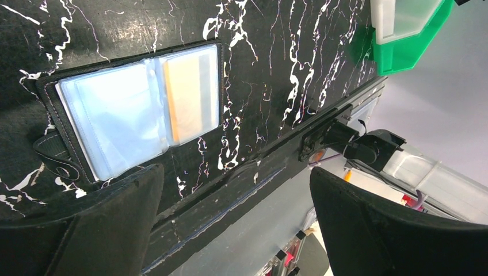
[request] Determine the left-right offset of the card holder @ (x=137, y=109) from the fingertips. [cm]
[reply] left by 8.5 cm
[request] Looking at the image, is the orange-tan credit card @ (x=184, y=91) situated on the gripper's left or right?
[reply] left
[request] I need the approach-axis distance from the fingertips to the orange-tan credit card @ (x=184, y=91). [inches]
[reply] approximately 4.1 in
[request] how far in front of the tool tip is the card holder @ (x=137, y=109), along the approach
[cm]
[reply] approximately 7.5 cm
